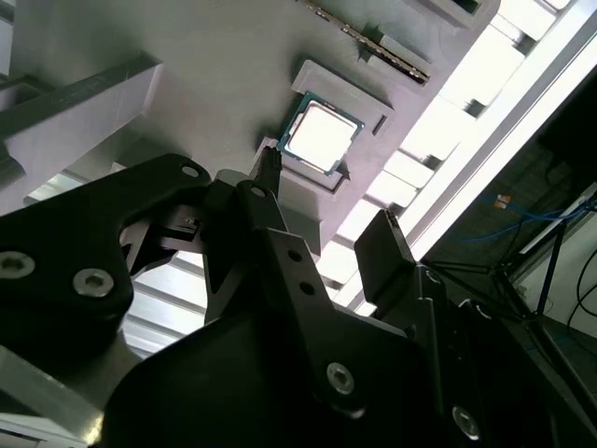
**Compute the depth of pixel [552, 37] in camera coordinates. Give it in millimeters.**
~198 millimeters

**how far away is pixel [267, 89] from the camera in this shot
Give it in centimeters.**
~20.8 centimeters

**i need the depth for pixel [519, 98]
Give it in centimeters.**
~21.6 centimeters

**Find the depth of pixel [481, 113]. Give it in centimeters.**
~22.1 centimeters

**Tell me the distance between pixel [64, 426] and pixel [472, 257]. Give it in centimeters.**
~144.5 centimeters

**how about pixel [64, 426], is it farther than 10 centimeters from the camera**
no

